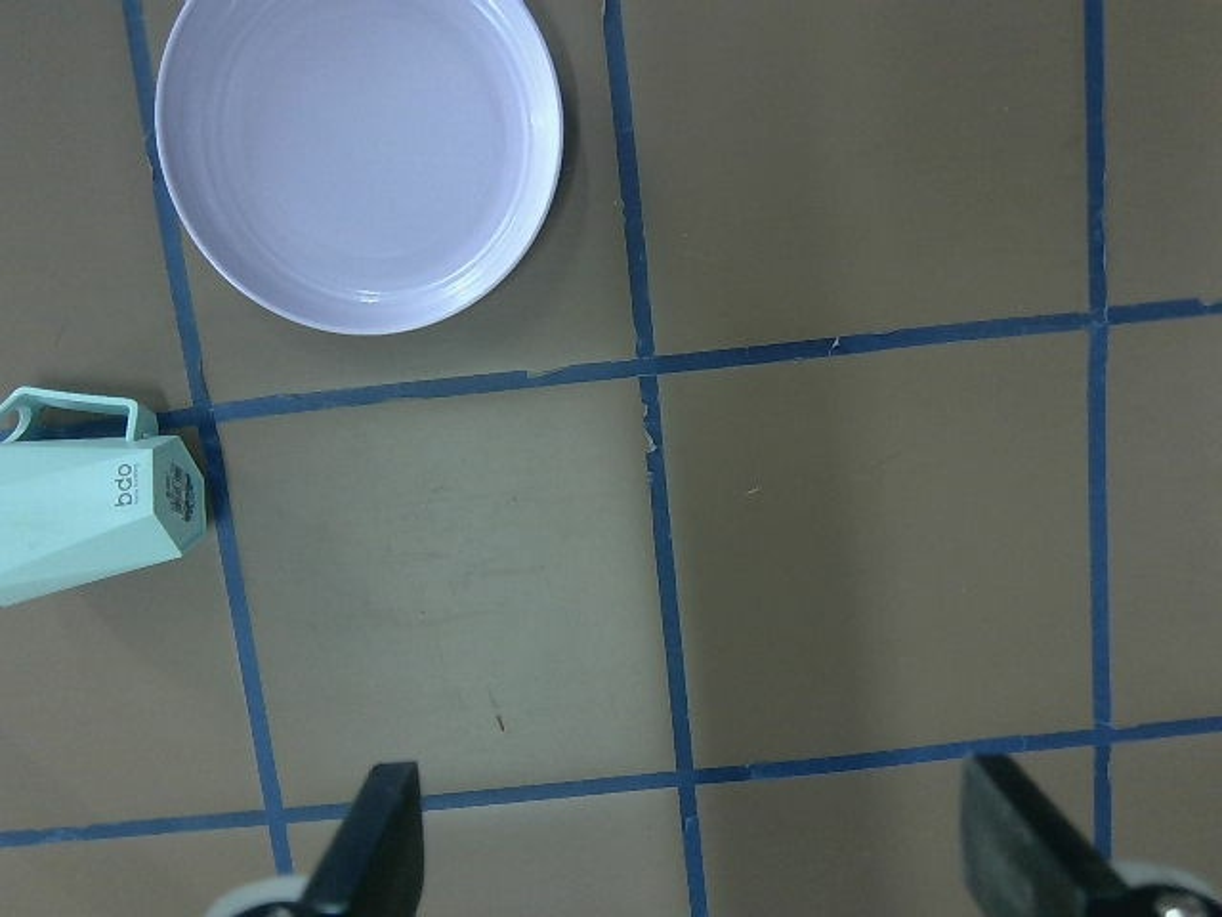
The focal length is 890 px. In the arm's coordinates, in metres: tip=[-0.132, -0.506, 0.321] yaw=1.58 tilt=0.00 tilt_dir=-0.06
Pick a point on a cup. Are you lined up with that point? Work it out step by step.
Cup: at (96, 507)
Spot straight below the gripper: (643, 497)
Offset right in the image ≈ -0.265 m
Offset up in the image ≈ 0.009 m
Image right, in the arm's axes = (cos(yaw), sin(yaw)) = (cos(1.58), sin(1.58)) = (-0.009, 1.000)
Image up, in the arm's axes = (-sin(yaw), cos(yaw)) = (-1.000, -0.009)
Move = offset right · image right + offset up · image up = -0.265 · (-0.009, 1.000) + 0.009 · (-1.000, -0.009) = (-0.007, -0.265) m
New position = tip + move = (-0.132, -0.506) + (-0.007, -0.265) = (-0.139, -0.771) m
Distance to move = √((-0.007)² + (-0.265)²) = 0.265 m
Lined up (within 0.02 m)? 0.265 ≥ 0.02, so no
